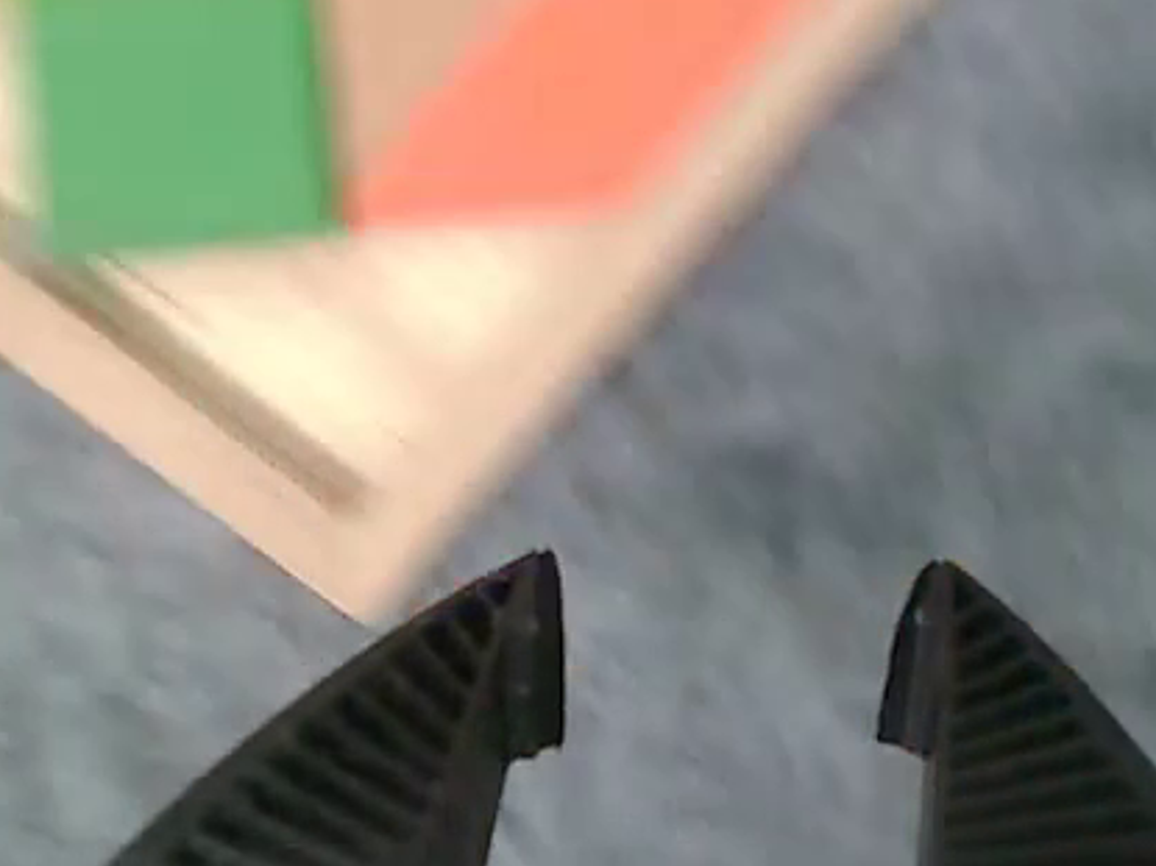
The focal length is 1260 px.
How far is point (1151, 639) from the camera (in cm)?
17.6
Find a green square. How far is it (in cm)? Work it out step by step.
Location: (176, 84)
Edges: (34, 122), (322, 95)
Apparent size = sqrt((322 - 34)^2 + (122 - 95)^2) = 289 px
Physical size: about 3.4 cm
Depth = focal length * physical size / apparent size = 1260 * 3.4 / 289 = 14.8 cm
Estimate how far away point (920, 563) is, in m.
0.174
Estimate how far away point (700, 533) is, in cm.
17.2
